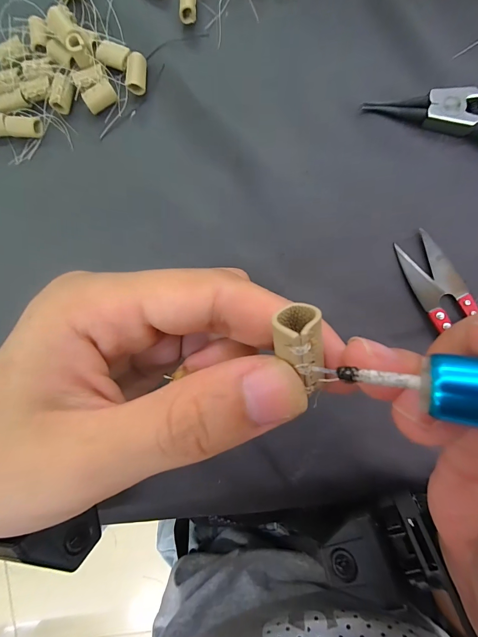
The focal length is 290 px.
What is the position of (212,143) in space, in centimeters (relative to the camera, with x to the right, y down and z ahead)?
(-1.7, -11.0, 18.2)

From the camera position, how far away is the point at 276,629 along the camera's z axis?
0.614 ft

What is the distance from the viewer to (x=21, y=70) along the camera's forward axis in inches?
7.57

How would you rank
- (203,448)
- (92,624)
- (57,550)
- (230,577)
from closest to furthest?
1. (203,448)
2. (57,550)
3. (230,577)
4. (92,624)

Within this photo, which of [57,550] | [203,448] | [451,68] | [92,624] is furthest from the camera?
[92,624]

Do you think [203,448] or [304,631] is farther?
[304,631]

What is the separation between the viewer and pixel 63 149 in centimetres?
19.6

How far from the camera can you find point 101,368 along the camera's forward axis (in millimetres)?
76

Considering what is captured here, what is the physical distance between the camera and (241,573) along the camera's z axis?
0.844ft

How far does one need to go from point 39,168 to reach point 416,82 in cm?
24.5

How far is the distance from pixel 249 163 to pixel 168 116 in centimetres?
6.5

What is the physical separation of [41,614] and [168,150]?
145.3 centimetres

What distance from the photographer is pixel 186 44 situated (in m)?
0.193

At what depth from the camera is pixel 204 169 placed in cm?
18.2

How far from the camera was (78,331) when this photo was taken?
0.070 meters

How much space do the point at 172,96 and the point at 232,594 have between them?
1.282 ft

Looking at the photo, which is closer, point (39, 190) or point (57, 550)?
point (57, 550)

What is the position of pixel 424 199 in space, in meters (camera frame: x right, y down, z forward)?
(0.108, -0.069, 0.169)

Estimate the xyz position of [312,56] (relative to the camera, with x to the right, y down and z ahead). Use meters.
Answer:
(0.047, -0.168, 0.186)

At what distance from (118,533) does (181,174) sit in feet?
4.315

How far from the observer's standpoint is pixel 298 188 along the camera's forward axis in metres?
0.175

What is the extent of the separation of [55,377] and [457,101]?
0.783 feet

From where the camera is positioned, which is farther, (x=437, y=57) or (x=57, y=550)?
(x=437, y=57)
